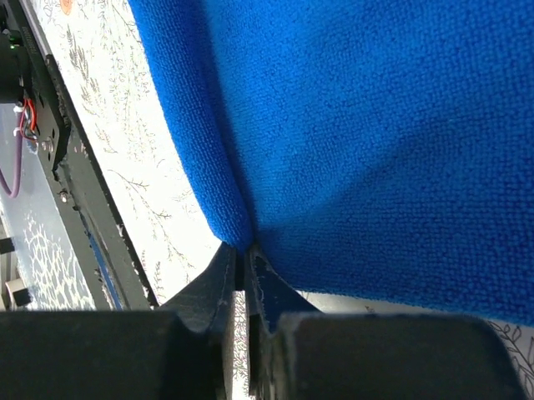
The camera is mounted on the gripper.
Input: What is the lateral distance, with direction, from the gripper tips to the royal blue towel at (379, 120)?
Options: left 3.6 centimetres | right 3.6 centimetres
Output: right 3.6 centimetres
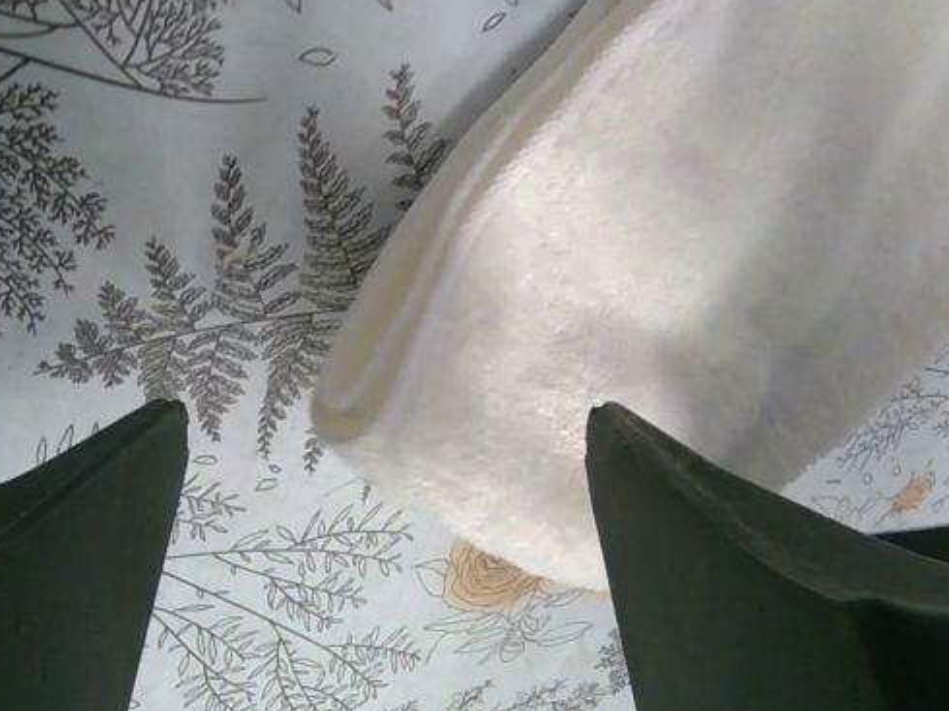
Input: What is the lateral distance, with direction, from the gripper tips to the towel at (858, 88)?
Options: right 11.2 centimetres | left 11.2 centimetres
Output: right 11.2 centimetres
